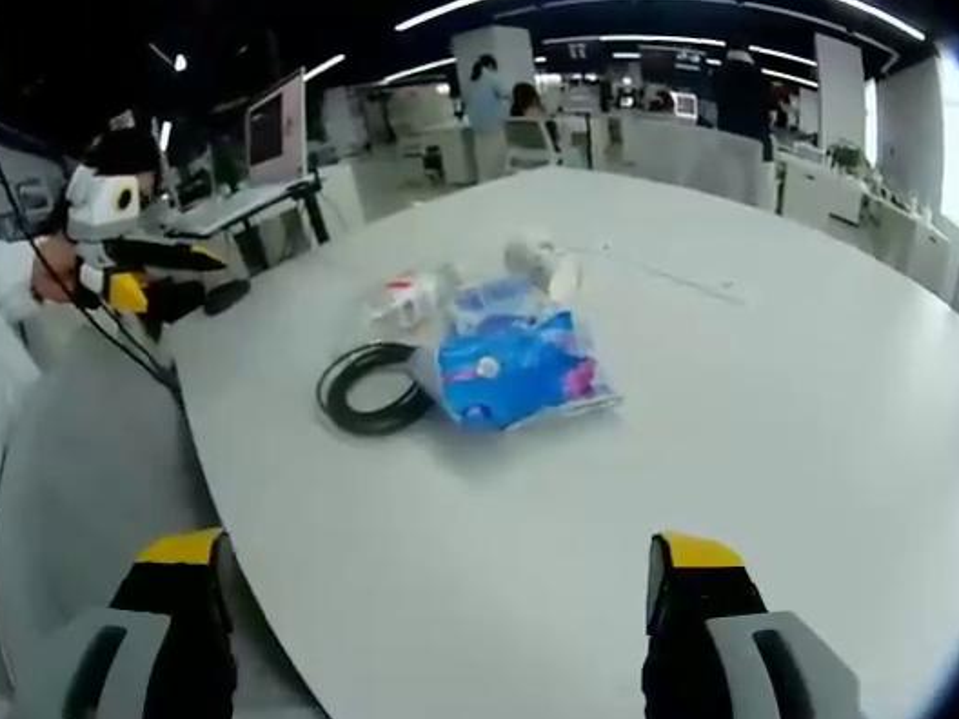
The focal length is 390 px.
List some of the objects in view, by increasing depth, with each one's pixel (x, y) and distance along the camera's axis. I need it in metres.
blue plastic package: [505, 371], 0.300 m
black cable coil: [333, 389], 0.359 m
blue plastic package: [504, 302], 0.421 m
computer monitor: [275, 124], 0.695 m
computer monitor: [685, 104], 2.065 m
gray chair: [529, 144], 2.525 m
computer monitor: [580, 98], 2.705 m
white desk: [582, 135], 2.969 m
white desk: [454, 140], 3.916 m

